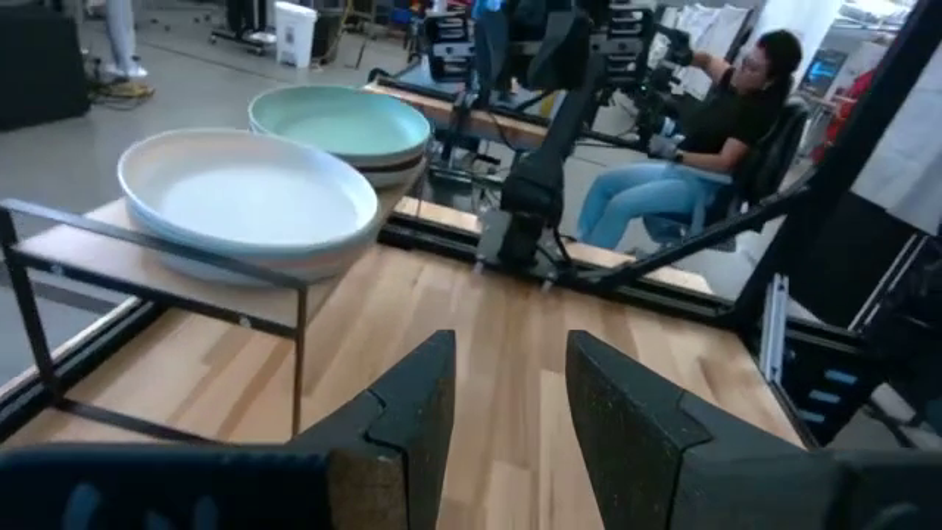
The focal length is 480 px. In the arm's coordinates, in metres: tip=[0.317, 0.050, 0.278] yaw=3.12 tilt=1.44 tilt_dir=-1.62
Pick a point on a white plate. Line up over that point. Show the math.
White plate: pixel (243, 193)
Spot straight below the gripper: below the picture
Gap right in the picture: about -0.186 m
Gap up in the picture: about 0.287 m
Picture right, in the arm's axes = (cos(yaw), sin(yaw)) = (cos(3.12), sin(3.12)) = (-1.000, 0.022)
Picture up, in the arm's axes = (-sin(yaw), cos(yaw)) = (-0.022, -1.000)
Move = gap right * picture right + gap up * picture up = -0.186 * (-1.000, 0.022) + 0.287 * (-0.022, -1.000) = (0.180, -0.291) m
New position = tip + move = (0.317, 0.050) + (0.180, -0.291) = (0.497, -0.241) m
Distance to move = sqrt(0.180^2 + (-0.291)^2) = 0.342 m
Lined up before the move (within 0.02 m)? 0.342 >= 0.02, so no
